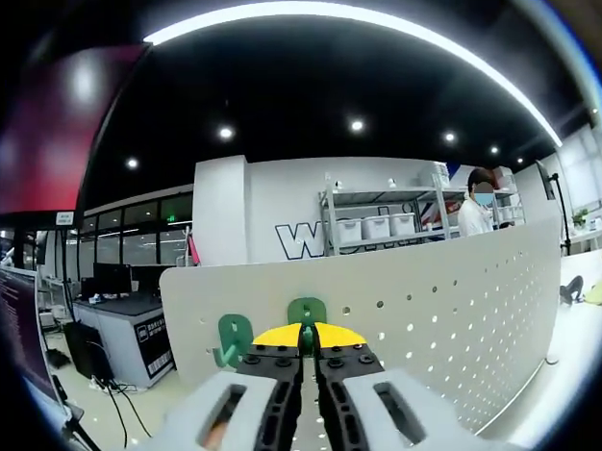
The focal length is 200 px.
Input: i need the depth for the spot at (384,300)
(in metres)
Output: 0.13
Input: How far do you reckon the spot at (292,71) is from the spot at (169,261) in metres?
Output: 3.38
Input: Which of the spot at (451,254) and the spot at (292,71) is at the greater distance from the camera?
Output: spot at (292,71)
